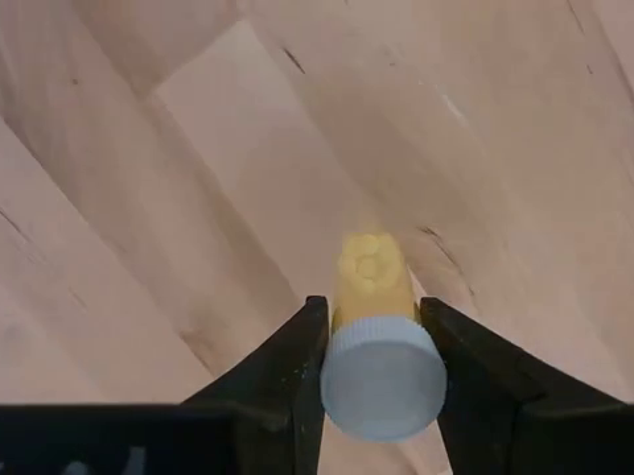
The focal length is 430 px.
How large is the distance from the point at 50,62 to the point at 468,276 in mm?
164

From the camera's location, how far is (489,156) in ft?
0.470

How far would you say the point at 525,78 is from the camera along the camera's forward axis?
13.5cm

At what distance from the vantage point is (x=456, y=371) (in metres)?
0.080

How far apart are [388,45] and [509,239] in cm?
7.9

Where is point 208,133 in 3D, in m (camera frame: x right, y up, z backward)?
(-0.038, 0.036, -0.151)

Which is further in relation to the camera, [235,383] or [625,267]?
[625,267]

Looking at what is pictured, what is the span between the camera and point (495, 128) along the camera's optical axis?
14.0 cm

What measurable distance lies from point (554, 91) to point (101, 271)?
6.90 inches

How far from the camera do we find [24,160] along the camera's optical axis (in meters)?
0.161

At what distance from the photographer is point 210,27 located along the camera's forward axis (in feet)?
0.465

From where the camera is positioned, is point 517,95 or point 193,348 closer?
point 517,95

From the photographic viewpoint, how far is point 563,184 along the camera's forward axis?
14.3 cm

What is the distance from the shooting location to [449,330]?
8.3 cm

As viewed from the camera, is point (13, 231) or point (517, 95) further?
point (13, 231)

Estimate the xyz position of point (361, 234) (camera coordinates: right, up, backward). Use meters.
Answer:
(0.016, 0.001, -0.155)

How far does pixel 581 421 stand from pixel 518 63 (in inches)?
4.82

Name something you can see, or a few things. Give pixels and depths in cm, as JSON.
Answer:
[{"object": "white cap", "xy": [381, 380], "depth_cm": 8.0}]
